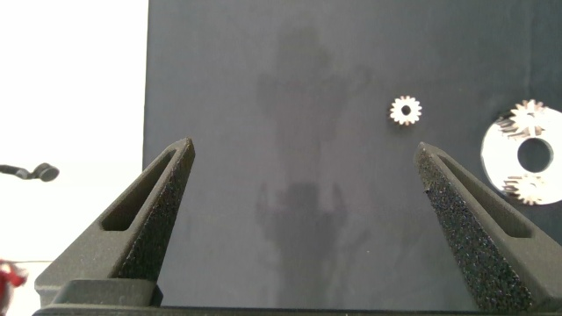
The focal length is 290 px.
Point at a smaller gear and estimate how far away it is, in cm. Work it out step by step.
Position in the image: (407, 109)
Edge pixels: (391, 108), (419, 112)
Apparent size = √((419 − 391)² + (112 − 108)²) = 28 px
Physical size ≈ 3.9 cm
Distance = focal length × physical size ÷ apparent size = 290 × 3.9 ÷ 28 = 40.4 cm
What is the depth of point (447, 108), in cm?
41.9
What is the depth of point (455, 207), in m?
0.095
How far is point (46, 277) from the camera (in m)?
0.063
